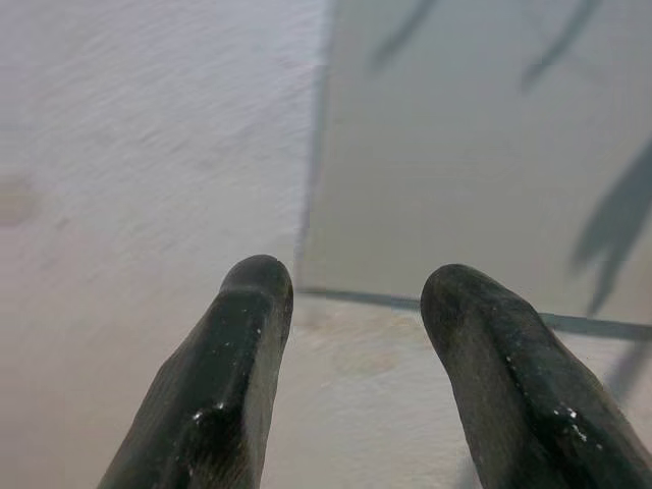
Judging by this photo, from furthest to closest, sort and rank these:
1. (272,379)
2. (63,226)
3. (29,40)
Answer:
(63,226) > (29,40) > (272,379)

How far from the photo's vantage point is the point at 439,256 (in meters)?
0.215

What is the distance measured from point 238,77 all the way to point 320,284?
108mm

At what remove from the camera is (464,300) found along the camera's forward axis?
0.083 m

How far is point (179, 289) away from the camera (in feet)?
0.729

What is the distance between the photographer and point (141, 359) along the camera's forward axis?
0.786ft

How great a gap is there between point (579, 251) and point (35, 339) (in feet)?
0.989

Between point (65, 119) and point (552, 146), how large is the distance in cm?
22.3

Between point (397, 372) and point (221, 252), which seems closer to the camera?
point (221, 252)

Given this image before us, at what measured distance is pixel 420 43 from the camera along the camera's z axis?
17.3cm

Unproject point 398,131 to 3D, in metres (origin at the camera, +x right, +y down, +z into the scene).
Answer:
(0.032, -0.051, 0.189)

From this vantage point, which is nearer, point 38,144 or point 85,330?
point 38,144

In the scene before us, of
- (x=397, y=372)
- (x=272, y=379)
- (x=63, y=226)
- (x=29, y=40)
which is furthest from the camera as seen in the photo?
(x=397, y=372)

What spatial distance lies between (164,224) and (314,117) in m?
0.091

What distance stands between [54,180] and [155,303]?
7.8 cm

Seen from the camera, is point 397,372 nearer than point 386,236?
No

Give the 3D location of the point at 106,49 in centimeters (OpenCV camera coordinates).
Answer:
(-9.4, -8.2, 17.4)

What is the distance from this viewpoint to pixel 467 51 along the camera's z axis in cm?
17.4

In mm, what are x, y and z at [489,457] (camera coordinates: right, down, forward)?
(27, 36, 69)

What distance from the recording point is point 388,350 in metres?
0.238

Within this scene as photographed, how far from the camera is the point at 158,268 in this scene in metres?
0.217

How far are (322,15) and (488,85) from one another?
77 mm

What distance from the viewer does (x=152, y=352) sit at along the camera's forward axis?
0.238m
